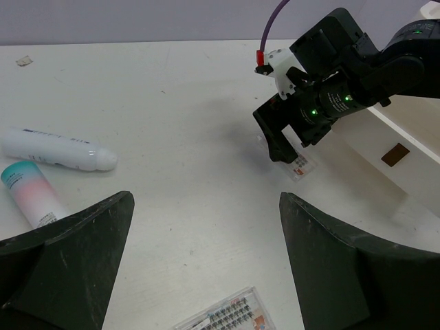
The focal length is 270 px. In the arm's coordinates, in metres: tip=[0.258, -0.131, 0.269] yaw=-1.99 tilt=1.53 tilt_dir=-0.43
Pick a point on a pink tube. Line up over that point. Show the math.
Pink tube: pixel (30, 192)
Going straight down, the gripper lands at: (163, 294)
Error right in the image: about -0.184 m
Error up in the image: about 0.102 m
Image right, in the arm's axes = (cos(yaw), sin(yaw)) = (cos(-1.99), sin(-1.99)) = (-0.407, -0.913)
Image up, in the arm's axes = (-sin(yaw), cos(yaw)) = (0.913, -0.407)
Move = error right * image right + error up * image up = -0.184 * (-0.407, -0.913) + 0.102 * (0.913, -0.407) = (0.168, 0.126) m
Goal = tip + move = (0.258, -0.131) + (0.168, 0.126) = (0.426, -0.005) m
Length of the move = sqrt(0.168^2 + 0.126^2) = 0.210 m
Lined up before moving (within 0.02 m)? 0.210 >= 0.02, so no
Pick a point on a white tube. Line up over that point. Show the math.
White tube: pixel (58, 149)
Going straight down, the gripper lands at: (163, 294)
Error right in the image: about -0.176 m
Error up in the image: about 0.177 m
Image right, in the arm's axes = (cos(yaw), sin(yaw)) = (cos(-1.99), sin(-1.99)) = (-0.407, -0.913)
Image up, in the arm's axes = (-sin(yaw), cos(yaw)) = (0.913, -0.407)
Move = error right * image right + error up * image up = -0.176 * (-0.407, -0.913) + 0.177 * (0.913, -0.407) = (0.233, 0.089) m
Goal = tip + move = (0.258, -0.131) + (0.233, 0.089) = (0.491, -0.042) m
Length of the move = sqrt(0.233^2 + 0.089^2) = 0.249 m
Lined up before moving (within 0.02 m)? 0.249 >= 0.02, so no
